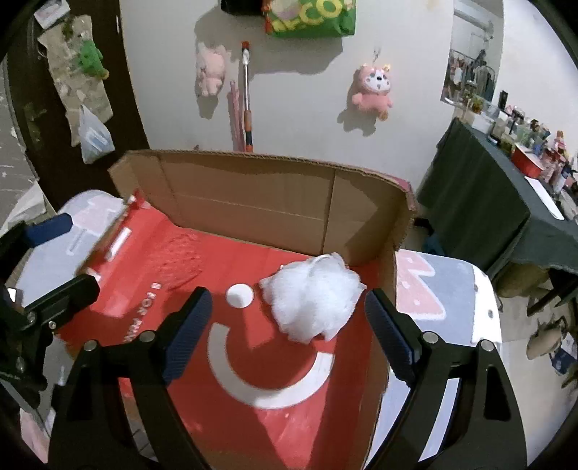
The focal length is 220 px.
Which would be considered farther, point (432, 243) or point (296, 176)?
point (432, 243)

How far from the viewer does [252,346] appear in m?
0.213

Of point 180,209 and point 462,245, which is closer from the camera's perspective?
point 180,209

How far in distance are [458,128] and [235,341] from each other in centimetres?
112.0

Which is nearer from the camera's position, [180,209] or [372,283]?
[372,283]

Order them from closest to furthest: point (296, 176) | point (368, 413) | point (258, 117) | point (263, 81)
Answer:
point (368, 413)
point (296, 176)
point (263, 81)
point (258, 117)

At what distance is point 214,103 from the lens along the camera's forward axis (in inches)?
40.03

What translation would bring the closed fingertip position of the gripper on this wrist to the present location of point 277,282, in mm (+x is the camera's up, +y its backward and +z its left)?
(-12, -73, 10)

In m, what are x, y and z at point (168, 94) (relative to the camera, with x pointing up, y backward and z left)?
(0.803, -0.997, 0.695)

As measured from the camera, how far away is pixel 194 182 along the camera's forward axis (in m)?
0.250

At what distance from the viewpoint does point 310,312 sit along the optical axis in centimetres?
18.8

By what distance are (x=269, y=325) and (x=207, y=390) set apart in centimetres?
10.2

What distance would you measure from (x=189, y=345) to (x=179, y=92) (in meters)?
1.358

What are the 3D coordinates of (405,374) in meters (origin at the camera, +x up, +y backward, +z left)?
(-0.053, -0.061, -0.044)

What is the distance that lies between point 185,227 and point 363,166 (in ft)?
3.342

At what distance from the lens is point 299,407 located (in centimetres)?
16.8

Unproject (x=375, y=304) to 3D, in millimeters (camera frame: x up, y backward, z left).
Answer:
(-36, -98, -43)

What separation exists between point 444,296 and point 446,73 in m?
0.989

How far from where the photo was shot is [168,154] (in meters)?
0.226

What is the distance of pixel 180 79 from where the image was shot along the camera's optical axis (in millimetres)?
923

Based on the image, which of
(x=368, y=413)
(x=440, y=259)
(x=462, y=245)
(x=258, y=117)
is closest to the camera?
(x=368, y=413)

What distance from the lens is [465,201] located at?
2.173 feet

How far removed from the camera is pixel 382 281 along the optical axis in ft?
0.688

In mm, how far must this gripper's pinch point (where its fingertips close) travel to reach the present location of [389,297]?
105

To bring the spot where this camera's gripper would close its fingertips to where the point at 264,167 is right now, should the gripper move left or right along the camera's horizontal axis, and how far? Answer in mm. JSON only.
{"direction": "left", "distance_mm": 23}

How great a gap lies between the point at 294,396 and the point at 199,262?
0.617 feet

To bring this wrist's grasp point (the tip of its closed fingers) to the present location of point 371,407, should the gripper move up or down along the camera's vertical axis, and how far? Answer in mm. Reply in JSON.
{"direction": "down", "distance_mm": 100}
